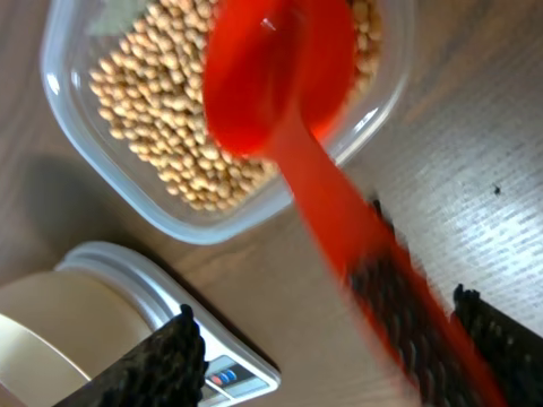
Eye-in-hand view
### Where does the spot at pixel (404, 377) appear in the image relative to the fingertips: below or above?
The spot at pixel (404, 377) appears below the fingertips in the image.

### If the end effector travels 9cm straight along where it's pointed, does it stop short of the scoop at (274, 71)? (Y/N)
N.

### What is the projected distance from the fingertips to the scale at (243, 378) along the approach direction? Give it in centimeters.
Something like 17.0cm.

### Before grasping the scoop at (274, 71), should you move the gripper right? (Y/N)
N.

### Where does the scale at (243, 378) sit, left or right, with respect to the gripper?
Should be left.

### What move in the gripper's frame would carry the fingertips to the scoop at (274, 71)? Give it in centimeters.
The TCP reaches the scoop at (274, 71) after a tool-frame translation of 1.3cm to the left, 6.0cm up and 5.4cm forward.

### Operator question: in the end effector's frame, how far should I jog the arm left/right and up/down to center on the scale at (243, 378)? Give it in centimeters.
It's 6.7cm to the left and 22.1cm down in the gripper's frame.

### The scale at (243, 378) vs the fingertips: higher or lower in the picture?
In the picture, the scale at (243, 378) appears lower than the fingertips.

